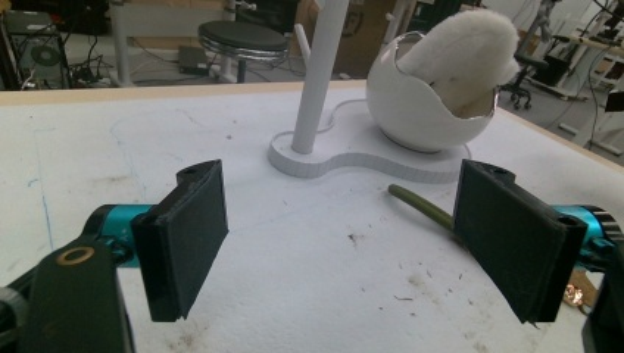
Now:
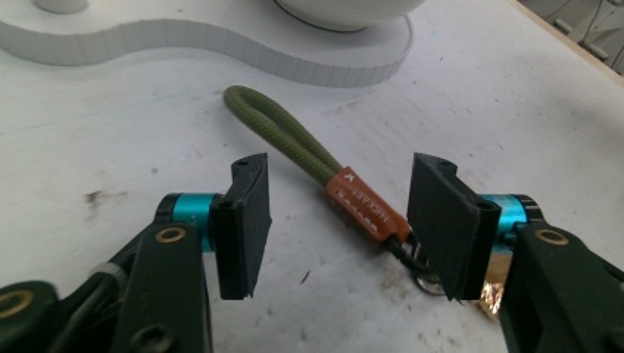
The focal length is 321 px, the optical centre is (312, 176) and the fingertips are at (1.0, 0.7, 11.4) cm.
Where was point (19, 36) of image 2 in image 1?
[296, 165]
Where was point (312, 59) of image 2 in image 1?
[422, 169]
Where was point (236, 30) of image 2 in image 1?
[380, 155]
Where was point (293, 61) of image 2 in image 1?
[413, 170]
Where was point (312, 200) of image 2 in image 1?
[449, 241]
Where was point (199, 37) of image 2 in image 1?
[360, 160]
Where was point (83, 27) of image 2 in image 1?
[318, 159]
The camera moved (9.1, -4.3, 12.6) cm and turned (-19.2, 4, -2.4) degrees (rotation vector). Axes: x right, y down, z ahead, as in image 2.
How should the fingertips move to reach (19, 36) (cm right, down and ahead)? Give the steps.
In image 1: (296, 165)
Lens distortion: small
Corrected for the turn = (296, 165) rotated by (19.2, -4, 2.4) degrees = (274, 50)
Disparity in x = 274 - 19 = 255 px
Pixels from centre = 274 - 312 = -38 px
Depth = (focal length * move right - pixels from centre * move ahead) / disparity = (321 * 9.1 - (-38) * 12.6) / 255 = (2921.1 - (-478.8)) / 255 = 3399.9 / 255 = 13.3 cm
Right of the camera = (x - centre x) * depth / focal length = (19 - 312) * 13.3 / 321 = -12.1 cm
Down from the camera = (y - centre y) * depth / focal length = (36 - 176) * 13.3 / 321 = -5.8 cm
From the fingertips = (right, down, depth) - fingertips = (-12.1, -5.8, 13.3) - (1.0, 0.7, 11.4) = (-13.1, -6.5, 1.9) cm
Between the fingers? no
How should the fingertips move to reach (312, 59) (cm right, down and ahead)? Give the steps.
In image 1: (422, 169)
Lens distortion: small
Corrected for the turn = (422, 169) rotated by (19.2, -4, 2.4) degrees = (406, 62)
Disparity in x = 406 - 312 = 94 px
Pixels from centre = 406 - 312 = 94 px
Depth = (focal length * move right - pixels from centre * move ahead) / disparity = (321 * 9.1 - 94 * 12.6) / 94 = (2921.1 - 1184.4) / 94 = 1736.7 / 94 = 18.5 cm
Right of the camera = (x - centre x) * depth / focal length = (312 - 312) * 18.5 / 321 = 0.0 cm
Down from the camera = (y - centre y) * depth / focal length = (59 - 176) * 18.5 / 321 = -6.7 cm
From the fingertips = (right, down, depth) - fingertips = (0.0, -6.7, 18.5) - (1.0, 0.7, 11.4) = (-1.0, -7.4, 7.1) cm
Between the fingers? no
